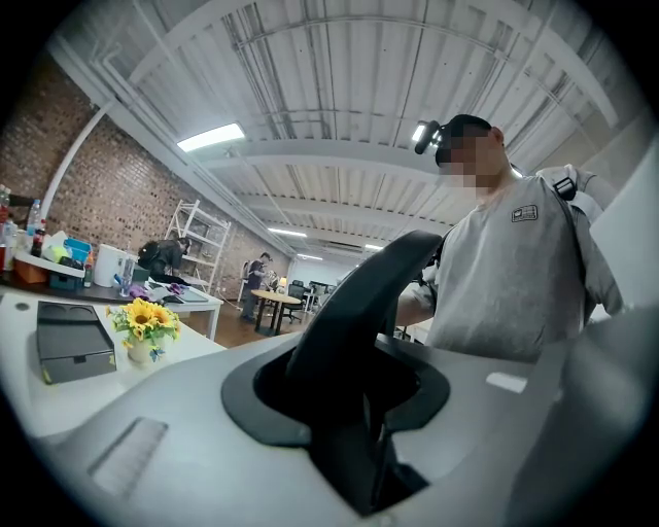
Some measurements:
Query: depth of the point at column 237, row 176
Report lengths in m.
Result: roughly 2.91 metres
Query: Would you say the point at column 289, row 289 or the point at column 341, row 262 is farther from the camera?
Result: the point at column 341, row 262
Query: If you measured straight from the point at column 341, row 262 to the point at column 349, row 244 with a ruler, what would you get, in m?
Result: roughly 0.70 metres
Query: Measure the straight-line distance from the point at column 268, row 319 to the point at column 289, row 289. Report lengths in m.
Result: roughly 1.09 metres
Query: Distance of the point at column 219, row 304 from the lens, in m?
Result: roughly 1.20 metres
